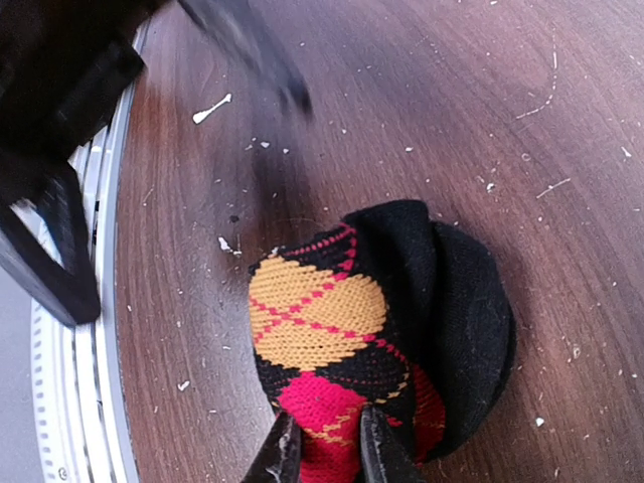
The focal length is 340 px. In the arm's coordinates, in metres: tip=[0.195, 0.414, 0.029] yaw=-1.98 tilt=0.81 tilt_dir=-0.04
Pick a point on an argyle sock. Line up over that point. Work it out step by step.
Argyle sock: at (385, 312)
Spot straight below the gripper: (332, 422)
Error right in the image ≈ 0.019 m
Error up in the image ≈ 0.031 m
Image right, in the arm's axes = (cos(yaw), sin(yaw)) = (cos(-1.98), sin(-1.98)) = (-0.398, -0.917)
Image up, in the arm's axes = (-sin(yaw), cos(yaw)) = (0.917, -0.398)
Move = error right * image right + error up * image up = 0.019 * (-0.398, -0.917) + 0.031 * (0.917, -0.398) = (0.021, -0.030) m
New position = tip + move = (0.195, 0.414) + (0.021, -0.030) = (0.216, 0.384) m
Length of the move = sqrt(0.021^2 + (-0.030)^2) = 0.037 m
Already lined up (within 0.02 m)? 0.037 >= 0.02, so no
